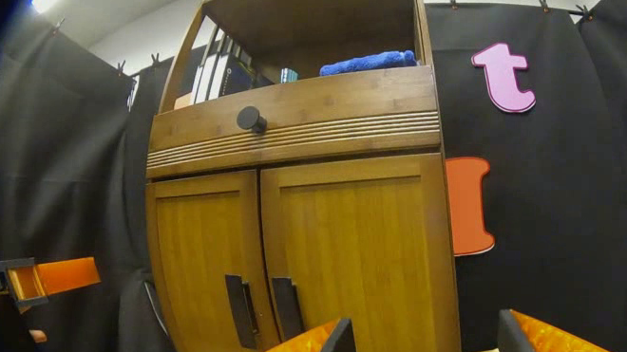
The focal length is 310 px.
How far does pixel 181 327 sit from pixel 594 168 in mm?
1254

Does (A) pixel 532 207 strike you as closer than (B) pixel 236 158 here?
No

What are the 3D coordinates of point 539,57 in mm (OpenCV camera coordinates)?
(772, -524, 806)

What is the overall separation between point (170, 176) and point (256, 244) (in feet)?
0.786

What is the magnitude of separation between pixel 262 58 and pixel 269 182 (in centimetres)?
70.7

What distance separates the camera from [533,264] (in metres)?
0.721

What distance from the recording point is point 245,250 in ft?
1.633

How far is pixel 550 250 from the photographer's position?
2.302ft

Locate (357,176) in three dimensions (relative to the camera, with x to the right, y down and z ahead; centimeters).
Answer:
(6.6, 0.2, 45.0)

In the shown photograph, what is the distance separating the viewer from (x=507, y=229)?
774mm

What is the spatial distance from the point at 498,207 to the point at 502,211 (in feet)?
0.061

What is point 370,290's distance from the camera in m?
0.423

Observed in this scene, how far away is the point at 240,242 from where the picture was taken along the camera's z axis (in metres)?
0.502

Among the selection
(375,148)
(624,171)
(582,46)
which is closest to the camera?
(375,148)

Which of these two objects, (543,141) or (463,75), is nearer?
(543,141)

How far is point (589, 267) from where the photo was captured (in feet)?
2.038

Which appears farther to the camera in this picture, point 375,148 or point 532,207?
point 532,207

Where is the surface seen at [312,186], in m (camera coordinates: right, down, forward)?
(-0.003, 0.018, 0.474)

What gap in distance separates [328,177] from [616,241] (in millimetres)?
948

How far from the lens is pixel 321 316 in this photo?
442 millimetres

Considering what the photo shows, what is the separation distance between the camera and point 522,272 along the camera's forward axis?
0.733m

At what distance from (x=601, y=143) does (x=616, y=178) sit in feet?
0.490

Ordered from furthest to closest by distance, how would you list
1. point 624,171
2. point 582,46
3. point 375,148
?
1. point 582,46
2. point 624,171
3. point 375,148
